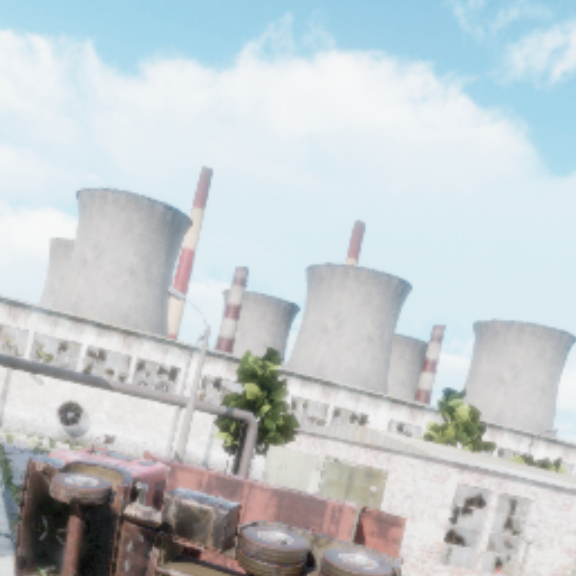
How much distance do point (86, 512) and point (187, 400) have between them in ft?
77.6

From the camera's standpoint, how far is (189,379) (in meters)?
57.7

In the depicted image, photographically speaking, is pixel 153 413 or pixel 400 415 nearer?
pixel 153 413

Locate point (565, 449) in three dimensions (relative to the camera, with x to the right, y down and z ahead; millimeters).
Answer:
(26991, 16551, 72896)

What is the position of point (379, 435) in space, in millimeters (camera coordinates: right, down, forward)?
(3842, 6534, 30791)

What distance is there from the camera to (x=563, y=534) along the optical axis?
94.6ft

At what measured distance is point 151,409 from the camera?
5615 cm

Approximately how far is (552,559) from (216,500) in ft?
65.8

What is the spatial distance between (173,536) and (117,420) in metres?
43.3

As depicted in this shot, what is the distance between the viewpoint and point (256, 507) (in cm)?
1862

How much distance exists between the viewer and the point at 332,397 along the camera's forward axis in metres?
62.9

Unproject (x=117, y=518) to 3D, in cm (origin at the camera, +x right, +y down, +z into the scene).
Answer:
(-356, 485, 1408)

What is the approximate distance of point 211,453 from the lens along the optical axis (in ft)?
190

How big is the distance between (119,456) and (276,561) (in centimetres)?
654

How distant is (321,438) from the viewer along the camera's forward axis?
35.8m

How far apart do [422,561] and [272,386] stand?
17044 mm

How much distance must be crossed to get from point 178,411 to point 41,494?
38.2 m

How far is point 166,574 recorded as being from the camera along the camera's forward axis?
1345 cm

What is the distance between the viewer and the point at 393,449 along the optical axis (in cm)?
2961
